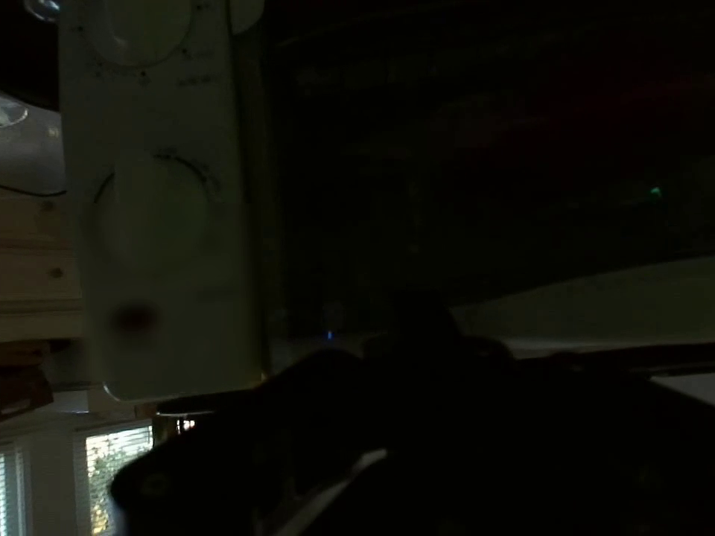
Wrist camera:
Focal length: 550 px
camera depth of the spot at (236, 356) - 184 mm
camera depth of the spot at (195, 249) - 186 mm
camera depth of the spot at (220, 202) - 189 mm
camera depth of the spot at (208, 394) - 186 mm
